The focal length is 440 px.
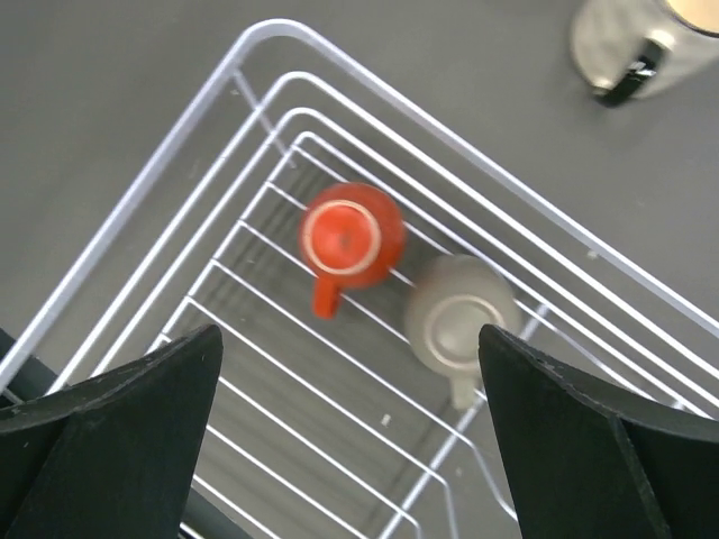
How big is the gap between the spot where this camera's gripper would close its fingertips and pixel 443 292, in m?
0.090

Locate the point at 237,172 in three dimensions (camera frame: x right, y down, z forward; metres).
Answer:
(-0.084, -0.069, 0.302)

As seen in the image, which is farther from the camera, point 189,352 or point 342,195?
point 342,195

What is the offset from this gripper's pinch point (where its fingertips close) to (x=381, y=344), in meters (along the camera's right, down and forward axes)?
(0.019, 0.028, 0.152)

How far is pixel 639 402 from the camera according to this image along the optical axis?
0.085m

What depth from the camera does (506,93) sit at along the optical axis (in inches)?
12.25

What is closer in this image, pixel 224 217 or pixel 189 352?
pixel 189 352

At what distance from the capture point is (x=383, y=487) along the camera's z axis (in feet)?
0.976

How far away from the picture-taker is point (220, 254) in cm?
29.9

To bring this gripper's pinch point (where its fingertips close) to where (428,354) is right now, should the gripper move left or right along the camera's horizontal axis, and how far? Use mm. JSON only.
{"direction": "right", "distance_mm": 40}

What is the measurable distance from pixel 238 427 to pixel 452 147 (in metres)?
0.242

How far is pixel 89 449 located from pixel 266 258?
0.230 metres

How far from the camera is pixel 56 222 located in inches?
11.70

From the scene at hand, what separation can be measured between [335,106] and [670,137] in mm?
242

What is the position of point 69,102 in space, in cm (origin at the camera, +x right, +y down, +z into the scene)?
(-20.1, -11.8, 30.0)

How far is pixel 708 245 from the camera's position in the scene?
1.027ft

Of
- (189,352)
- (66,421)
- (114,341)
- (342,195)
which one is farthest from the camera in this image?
(114,341)

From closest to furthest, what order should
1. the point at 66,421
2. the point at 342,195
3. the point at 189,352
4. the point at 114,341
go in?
the point at 66,421 < the point at 189,352 < the point at 342,195 < the point at 114,341

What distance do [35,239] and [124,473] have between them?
280mm

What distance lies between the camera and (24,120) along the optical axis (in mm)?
299

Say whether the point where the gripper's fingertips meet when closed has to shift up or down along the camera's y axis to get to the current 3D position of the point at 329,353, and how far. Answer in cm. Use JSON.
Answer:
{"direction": "down", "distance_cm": 3.4}

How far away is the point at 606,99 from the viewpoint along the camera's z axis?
0.262m

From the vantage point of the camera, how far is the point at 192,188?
0.301 meters

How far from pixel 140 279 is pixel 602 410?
0.957ft

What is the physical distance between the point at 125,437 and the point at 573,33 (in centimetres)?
36.1

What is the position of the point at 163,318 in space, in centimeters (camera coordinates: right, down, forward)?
(-13.2, 3.1, 29.6)

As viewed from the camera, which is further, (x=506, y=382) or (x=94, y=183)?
(x=94, y=183)
